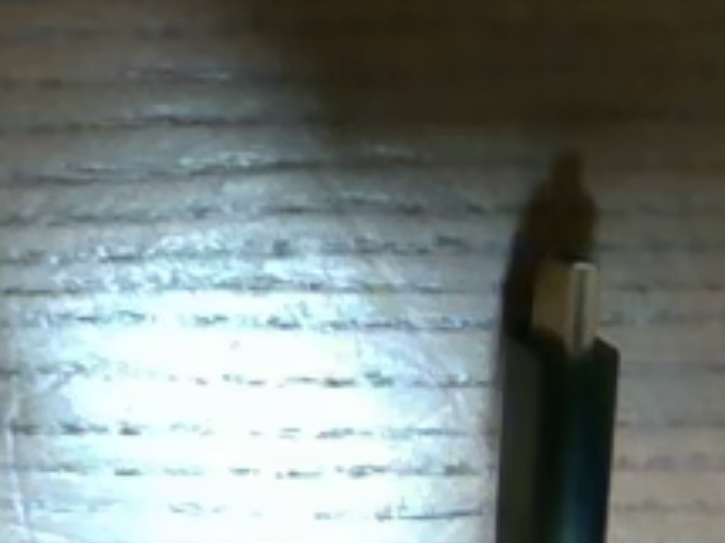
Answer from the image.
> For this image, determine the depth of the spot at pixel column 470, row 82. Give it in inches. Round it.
roughly 3 in
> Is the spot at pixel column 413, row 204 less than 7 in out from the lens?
yes
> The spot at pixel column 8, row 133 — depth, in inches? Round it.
roughly 3 in
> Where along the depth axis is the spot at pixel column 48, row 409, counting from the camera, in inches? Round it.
roughly 4 in
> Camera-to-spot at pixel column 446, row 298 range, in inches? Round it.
roughly 4 in
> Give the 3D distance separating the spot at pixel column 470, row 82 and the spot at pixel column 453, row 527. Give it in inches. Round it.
roughly 2 in
